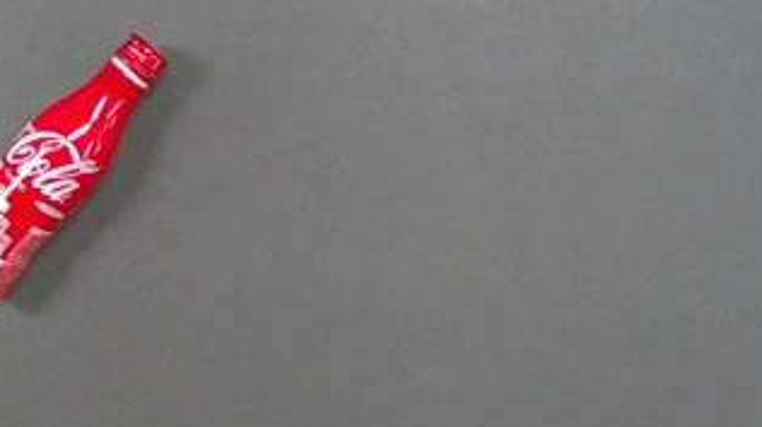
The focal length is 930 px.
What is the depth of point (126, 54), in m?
0.538
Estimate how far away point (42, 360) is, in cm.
59.3
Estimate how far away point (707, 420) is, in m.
0.589
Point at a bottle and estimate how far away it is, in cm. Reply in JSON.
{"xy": [56, 160], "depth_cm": 52.5}
